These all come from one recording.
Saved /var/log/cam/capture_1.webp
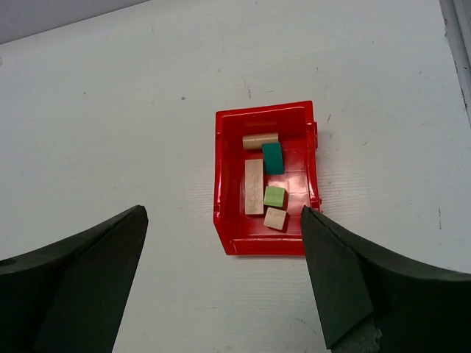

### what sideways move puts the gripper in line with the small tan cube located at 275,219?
My estimate is 5.7 cm to the right.

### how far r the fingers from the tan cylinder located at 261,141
That's about 25.9 cm.

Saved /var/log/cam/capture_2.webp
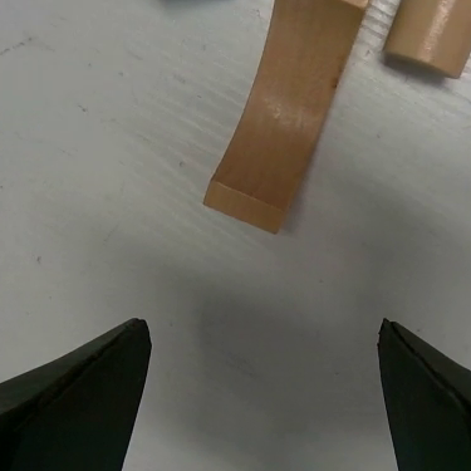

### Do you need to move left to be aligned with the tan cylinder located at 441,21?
No.

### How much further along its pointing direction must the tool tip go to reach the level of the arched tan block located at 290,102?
5.6 cm.

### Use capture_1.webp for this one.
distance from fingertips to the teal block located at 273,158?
Roughly 25.3 cm.

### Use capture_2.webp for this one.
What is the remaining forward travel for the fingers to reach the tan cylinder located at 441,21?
5.2 cm in the pointing direction.

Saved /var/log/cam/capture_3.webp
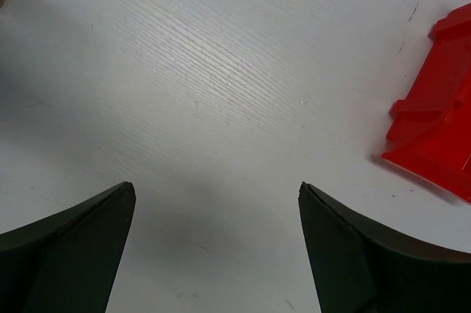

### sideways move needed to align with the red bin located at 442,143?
Close to 23.3 cm to the right.

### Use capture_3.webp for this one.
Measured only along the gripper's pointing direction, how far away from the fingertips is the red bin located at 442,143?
Roughly 13.6 cm.

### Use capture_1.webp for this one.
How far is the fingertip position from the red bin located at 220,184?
That's about 19.6 cm.

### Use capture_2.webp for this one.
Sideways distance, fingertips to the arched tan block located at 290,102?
Probably 0.8 cm to the right.

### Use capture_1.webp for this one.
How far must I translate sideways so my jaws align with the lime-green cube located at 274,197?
Best guess: 5.6 cm to the right.

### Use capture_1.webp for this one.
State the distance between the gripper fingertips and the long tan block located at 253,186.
23.7 cm, roughly.

